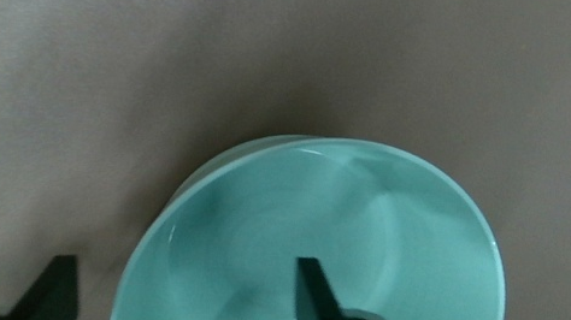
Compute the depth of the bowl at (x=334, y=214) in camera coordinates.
7 in, roughly.

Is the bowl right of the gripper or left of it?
Looks like right.

